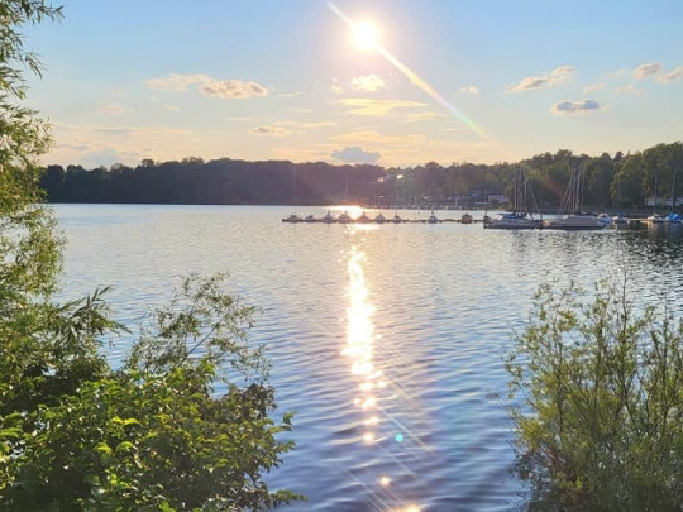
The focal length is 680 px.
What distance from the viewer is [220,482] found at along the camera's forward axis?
386 inches

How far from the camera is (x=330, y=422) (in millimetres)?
20932

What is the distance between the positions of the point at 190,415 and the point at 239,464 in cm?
132

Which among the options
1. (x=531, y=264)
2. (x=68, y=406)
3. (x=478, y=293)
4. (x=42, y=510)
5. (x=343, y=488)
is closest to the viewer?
(x=42, y=510)

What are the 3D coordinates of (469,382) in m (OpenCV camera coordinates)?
(4.76, 4.69, 24.96)

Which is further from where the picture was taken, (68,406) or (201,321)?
(201,321)

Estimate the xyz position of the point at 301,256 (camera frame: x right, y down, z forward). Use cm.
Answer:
(-459, 0, 7954)

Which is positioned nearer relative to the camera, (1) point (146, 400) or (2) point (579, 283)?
(1) point (146, 400)

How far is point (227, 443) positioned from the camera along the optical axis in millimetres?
10324

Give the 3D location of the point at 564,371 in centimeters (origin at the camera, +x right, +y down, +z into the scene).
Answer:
(445, 230, 1332)

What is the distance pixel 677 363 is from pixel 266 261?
61.2 m

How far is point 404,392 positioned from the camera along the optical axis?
79.5 feet

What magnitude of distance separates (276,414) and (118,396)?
1169 centimetres

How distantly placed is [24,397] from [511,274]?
50755 millimetres

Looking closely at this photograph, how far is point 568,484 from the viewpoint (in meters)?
12.3

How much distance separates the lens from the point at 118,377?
1437cm

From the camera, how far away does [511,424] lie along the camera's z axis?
66.2 ft

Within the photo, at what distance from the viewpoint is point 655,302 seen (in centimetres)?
4255

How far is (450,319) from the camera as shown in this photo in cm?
3770

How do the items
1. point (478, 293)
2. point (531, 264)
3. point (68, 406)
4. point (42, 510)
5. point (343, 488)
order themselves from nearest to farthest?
point (42, 510), point (68, 406), point (343, 488), point (478, 293), point (531, 264)

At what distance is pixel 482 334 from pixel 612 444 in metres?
21.5

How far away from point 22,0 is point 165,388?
6603 mm

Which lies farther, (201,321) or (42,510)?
(201,321)
